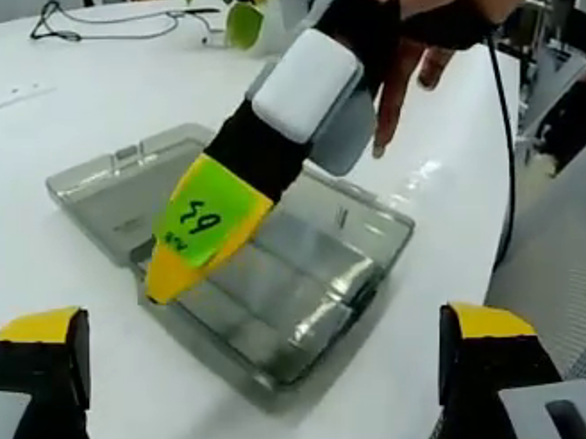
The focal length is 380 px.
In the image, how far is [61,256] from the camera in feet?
0.781

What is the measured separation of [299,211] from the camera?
1.055 feet

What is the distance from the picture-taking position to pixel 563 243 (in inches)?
10.56

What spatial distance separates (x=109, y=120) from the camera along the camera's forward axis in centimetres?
39.7

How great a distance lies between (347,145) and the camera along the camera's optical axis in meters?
0.158

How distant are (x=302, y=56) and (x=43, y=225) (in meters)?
0.250

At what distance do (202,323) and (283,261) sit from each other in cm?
11.3

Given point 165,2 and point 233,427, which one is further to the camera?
point 165,2

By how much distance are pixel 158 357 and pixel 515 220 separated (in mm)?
383

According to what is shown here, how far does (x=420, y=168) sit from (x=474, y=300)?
0.201m

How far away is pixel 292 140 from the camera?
0.441 feet

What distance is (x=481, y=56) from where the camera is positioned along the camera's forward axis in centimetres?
123.3

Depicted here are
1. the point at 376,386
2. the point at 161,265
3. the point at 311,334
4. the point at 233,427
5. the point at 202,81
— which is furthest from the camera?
the point at 202,81

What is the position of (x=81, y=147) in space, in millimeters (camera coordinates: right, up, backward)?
(-221, 68, -344)

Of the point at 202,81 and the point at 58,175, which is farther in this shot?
the point at 202,81

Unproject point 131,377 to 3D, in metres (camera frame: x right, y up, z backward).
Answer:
(-0.088, -0.094, -0.188)

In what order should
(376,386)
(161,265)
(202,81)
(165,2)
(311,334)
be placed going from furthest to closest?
(165,2) > (202,81) > (311,334) > (376,386) > (161,265)

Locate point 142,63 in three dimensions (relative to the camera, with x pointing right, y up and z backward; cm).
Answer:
(-25.6, 25.8, -56.0)

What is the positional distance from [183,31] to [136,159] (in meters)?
0.607

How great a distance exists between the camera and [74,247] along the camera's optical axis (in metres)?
0.248

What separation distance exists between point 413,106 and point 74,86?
55.1 cm

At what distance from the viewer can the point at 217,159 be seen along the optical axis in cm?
14.0

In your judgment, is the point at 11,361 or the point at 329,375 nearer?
the point at 11,361
